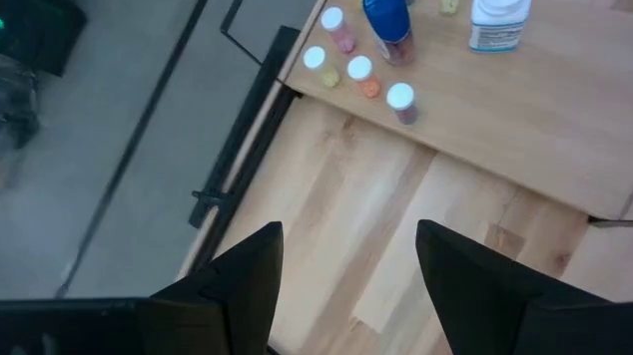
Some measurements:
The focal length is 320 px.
> the depth at the point at [84, 76]? [feet] Just the number.
7.0
> Which lies at a shorter distance from the camera: the point at [508, 250] or the point at [95, 78]?
point at [508, 250]
> how far is the point at [468, 320] from the point at [85, 168] in real life
[feet] Just the number.
7.9
> how much deeper in the frame is the point at [411, 293] than the point at [468, 320]
[feet] Just the number.
1.0
> how far away is the point at [31, 155] from the camera in this shot
[feet] Just the number.
7.3
